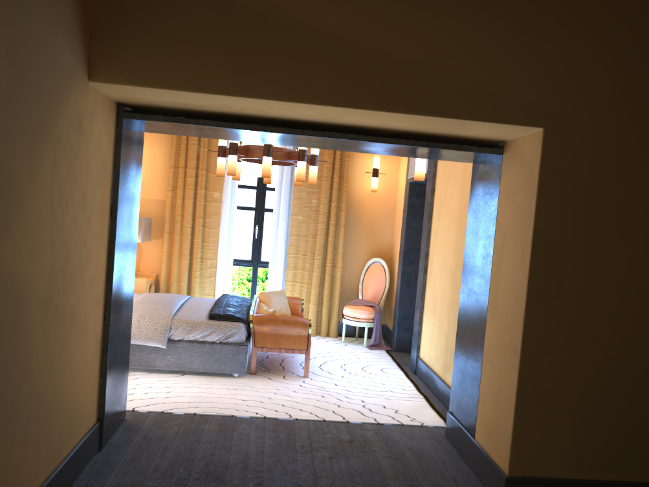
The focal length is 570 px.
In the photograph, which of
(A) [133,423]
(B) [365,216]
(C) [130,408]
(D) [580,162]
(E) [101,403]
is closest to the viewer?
(D) [580,162]

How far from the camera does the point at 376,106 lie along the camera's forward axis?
124 inches

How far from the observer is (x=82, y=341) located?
10.6 ft

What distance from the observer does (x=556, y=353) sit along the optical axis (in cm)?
330

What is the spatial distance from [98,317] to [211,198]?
430cm

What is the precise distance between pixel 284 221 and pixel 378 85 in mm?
4723

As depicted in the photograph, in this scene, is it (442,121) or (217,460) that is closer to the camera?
(442,121)

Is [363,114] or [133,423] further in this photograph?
[133,423]

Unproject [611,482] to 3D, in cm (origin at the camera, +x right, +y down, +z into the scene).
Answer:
(169, 140, 334)

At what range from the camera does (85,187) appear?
3088mm

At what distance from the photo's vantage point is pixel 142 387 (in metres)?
4.97

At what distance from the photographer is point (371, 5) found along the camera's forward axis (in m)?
3.12

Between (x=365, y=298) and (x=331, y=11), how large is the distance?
16.9 ft

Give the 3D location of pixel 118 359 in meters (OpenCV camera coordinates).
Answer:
(-1.40, 0.79, 3.90)

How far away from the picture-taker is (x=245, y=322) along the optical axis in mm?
5613

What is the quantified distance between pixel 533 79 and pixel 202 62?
71.6 inches

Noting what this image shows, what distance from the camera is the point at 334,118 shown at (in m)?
3.46

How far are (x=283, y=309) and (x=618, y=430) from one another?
164 inches

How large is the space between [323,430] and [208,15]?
2980 mm

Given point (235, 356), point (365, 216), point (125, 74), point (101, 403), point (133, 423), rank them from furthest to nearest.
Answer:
point (365, 216) > point (235, 356) > point (133, 423) > point (101, 403) > point (125, 74)

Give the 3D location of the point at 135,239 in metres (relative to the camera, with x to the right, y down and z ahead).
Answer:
(-1.36, -0.03, 4.12)

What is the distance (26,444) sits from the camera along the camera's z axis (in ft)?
8.34

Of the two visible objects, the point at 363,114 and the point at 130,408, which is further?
the point at 130,408
